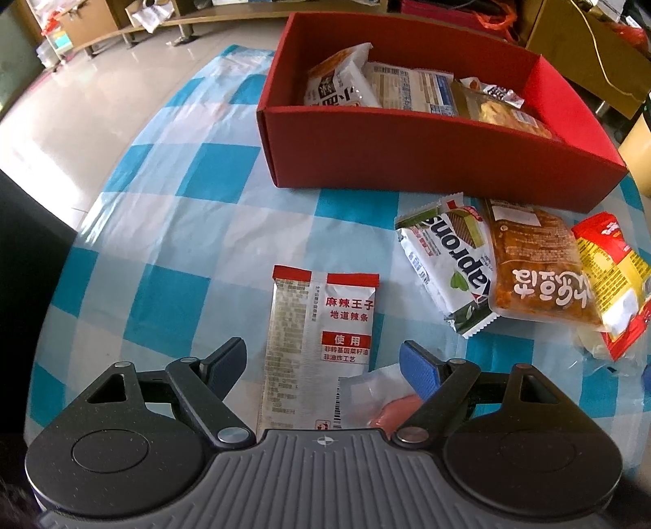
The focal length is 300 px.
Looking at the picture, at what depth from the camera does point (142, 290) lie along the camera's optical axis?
184 mm

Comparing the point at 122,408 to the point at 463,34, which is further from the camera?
the point at 463,34

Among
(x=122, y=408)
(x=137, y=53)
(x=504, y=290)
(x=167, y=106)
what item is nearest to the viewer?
(x=122, y=408)

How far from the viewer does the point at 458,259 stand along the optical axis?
170 mm

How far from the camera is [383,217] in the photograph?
0.199m

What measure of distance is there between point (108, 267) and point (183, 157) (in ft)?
0.360

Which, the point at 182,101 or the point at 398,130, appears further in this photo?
the point at 182,101

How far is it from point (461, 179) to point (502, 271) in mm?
74

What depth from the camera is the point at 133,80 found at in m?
0.733

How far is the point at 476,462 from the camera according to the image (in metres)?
0.048

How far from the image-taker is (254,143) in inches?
8.82

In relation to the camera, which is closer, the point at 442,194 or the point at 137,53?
the point at 442,194

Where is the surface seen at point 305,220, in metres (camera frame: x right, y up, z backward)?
(-0.013, 0.036, -0.198)

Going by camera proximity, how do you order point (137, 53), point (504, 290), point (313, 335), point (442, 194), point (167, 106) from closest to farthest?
point (504, 290), point (313, 335), point (442, 194), point (167, 106), point (137, 53)

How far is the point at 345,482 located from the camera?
48mm

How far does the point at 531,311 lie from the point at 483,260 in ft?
0.156

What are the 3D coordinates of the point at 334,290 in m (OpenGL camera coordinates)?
(0.005, -0.009, -0.177)

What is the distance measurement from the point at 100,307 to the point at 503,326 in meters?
0.284

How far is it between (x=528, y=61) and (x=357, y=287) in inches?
12.99

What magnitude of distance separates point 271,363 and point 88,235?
0.196 meters

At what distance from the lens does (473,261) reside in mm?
169

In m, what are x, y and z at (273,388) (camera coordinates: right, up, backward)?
(-0.029, -0.063, -0.161)

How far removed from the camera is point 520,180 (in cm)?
17.7
